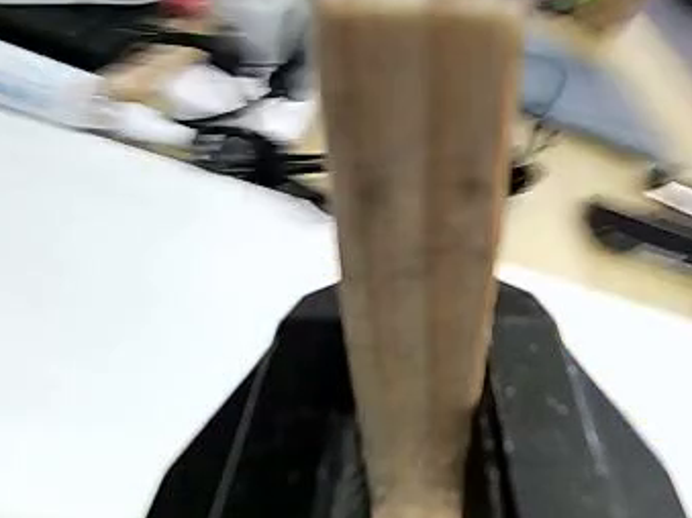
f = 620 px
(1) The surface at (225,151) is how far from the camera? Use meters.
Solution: 0.417 meters.
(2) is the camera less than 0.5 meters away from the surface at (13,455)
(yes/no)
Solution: Yes.
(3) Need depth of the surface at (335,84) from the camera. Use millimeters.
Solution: Somewhere near 43 millimeters.
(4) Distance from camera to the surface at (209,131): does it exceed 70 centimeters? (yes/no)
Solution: No.
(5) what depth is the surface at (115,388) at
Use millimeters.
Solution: Around 282 millimeters.
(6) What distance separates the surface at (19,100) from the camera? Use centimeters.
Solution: Roughly 38.9 centimeters from the viewpoint.
